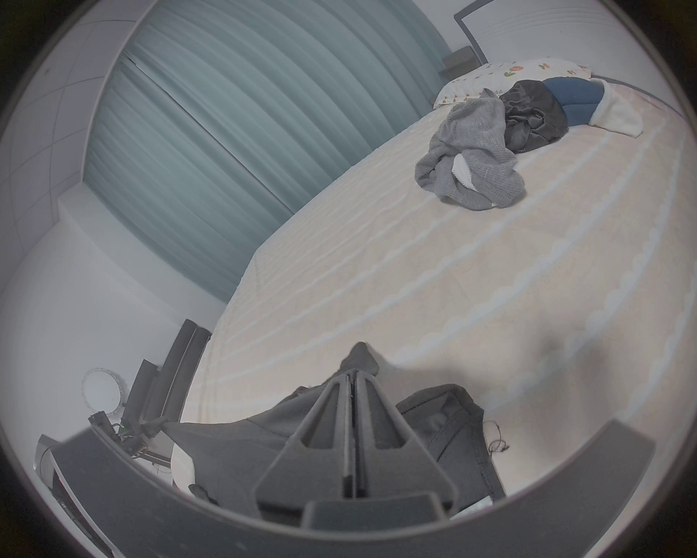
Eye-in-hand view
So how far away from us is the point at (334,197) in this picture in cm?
79.0
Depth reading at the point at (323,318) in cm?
31.2
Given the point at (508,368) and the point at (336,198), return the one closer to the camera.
point at (508,368)
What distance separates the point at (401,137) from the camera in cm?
78.8
